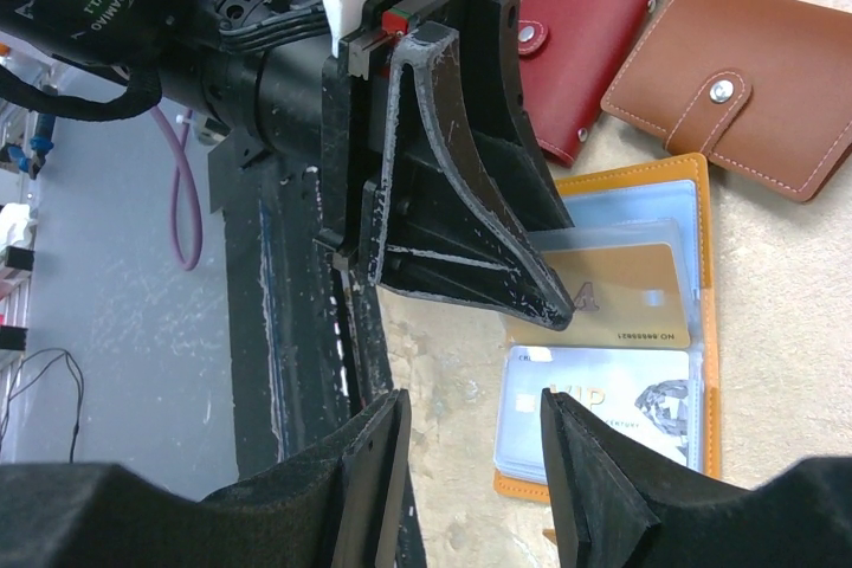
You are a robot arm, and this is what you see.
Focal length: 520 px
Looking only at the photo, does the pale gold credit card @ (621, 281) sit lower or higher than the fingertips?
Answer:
higher
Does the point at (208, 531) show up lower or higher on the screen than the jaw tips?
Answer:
lower
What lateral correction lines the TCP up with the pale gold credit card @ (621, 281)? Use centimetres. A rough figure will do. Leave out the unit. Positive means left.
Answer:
-6
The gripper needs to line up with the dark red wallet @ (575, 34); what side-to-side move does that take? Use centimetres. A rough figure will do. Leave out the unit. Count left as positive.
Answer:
-5
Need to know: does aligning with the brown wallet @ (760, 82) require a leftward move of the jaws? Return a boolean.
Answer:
false
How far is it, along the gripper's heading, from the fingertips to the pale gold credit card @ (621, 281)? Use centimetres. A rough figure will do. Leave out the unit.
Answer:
7
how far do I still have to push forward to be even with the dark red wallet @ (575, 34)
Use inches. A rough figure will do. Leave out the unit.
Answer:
8
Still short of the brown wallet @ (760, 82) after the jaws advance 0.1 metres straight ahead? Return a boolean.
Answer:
true
